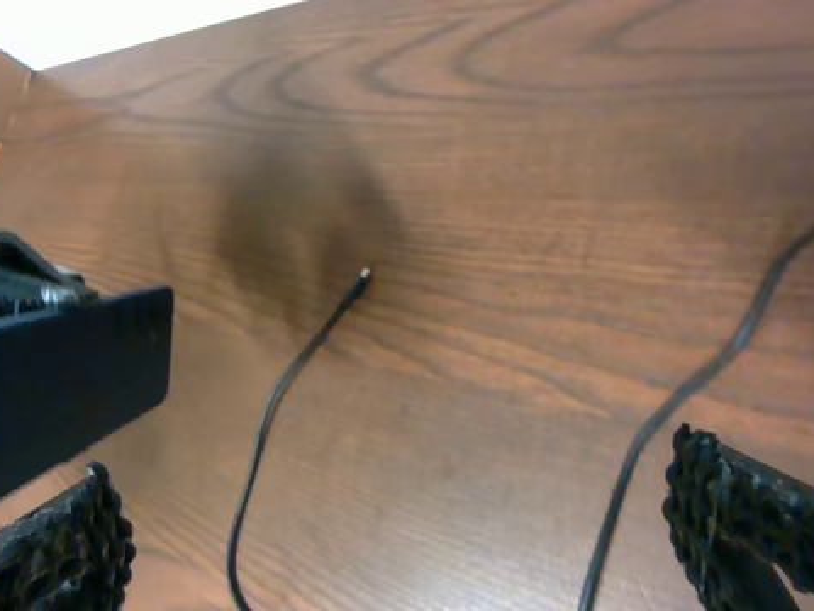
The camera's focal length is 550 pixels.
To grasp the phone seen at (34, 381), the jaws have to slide left.
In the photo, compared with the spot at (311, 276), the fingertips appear lower.
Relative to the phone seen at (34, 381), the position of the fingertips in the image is lower.
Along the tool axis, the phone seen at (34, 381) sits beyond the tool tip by 12.0 cm.
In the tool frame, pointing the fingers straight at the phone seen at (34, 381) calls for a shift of 14.3 cm to the left and 5.2 cm down.
